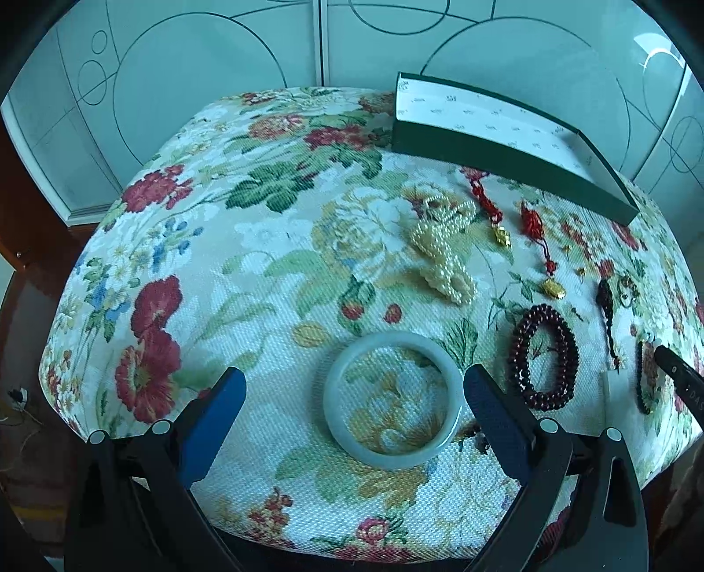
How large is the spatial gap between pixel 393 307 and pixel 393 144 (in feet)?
0.533

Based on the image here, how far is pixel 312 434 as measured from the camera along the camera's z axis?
11.8 centimetres

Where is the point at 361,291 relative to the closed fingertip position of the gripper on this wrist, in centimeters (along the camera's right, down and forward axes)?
(0.4, -3.6, 2.7)

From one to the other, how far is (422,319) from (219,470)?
140 mm

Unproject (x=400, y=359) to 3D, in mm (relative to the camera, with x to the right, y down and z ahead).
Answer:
(24, 34, 138)

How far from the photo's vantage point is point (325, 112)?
27.6 centimetres

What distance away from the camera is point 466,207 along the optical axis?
0.189 metres

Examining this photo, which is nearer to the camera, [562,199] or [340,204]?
[340,204]

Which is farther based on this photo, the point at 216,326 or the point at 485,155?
the point at 485,155

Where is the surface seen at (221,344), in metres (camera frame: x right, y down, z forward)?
(-0.076, 0.029, 0.139)

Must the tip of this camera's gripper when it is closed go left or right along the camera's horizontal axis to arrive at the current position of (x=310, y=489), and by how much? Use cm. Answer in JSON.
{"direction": "left", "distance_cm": 2.1}

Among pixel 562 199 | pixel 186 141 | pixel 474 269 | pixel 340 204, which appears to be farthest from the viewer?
pixel 186 141

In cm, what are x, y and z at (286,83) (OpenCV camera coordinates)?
(-12.2, -37.8, 36.4)

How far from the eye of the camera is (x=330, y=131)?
0.818ft

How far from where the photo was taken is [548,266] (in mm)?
164

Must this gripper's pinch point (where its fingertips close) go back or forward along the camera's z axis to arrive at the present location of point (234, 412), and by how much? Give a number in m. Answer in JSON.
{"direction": "back", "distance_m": 0.036}

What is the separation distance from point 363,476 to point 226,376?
0.257ft

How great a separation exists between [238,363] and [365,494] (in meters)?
0.095

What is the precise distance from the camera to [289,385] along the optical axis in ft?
0.426

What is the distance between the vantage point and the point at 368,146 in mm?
235

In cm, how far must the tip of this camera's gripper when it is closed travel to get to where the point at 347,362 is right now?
0.4

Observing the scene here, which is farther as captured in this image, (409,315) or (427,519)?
(409,315)

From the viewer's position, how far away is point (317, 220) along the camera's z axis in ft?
0.603

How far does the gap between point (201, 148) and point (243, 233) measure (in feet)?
0.577

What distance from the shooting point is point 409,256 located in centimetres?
16.9

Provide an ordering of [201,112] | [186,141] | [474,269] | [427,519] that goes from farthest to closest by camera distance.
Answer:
[201,112], [186,141], [474,269], [427,519]

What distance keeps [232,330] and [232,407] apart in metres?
0.059
